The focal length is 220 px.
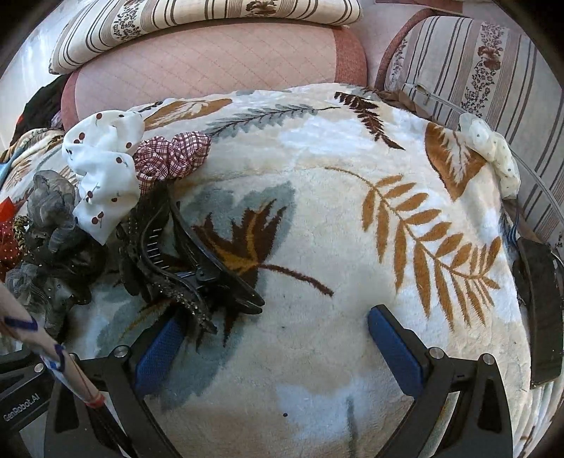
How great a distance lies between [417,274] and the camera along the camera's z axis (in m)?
0.12

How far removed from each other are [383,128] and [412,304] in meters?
0.25

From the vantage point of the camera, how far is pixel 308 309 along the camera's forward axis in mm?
106

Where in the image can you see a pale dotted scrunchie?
(494, 148)

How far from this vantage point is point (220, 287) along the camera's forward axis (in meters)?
0.10

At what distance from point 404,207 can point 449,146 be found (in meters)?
0.17

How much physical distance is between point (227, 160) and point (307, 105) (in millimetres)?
181

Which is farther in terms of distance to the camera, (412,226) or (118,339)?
(412,226)

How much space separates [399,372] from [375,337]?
0.087 feet

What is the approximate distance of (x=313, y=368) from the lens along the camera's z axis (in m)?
0.09

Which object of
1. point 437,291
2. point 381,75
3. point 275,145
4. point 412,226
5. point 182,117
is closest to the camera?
point 437,291

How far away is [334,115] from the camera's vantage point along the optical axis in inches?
9.93

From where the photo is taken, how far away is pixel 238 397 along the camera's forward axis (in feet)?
0.26

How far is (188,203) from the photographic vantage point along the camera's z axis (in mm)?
150

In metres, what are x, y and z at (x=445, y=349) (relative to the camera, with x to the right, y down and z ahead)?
(0.097, 0.062, 0.086)

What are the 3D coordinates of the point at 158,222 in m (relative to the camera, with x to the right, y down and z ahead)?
(-0.070, -0.012, 0.112)

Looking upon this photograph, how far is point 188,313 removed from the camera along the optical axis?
10.3cm

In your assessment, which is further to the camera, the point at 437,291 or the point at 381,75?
the point at 381,75

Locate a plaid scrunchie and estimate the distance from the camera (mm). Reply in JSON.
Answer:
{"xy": [173, 158], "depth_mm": 134}
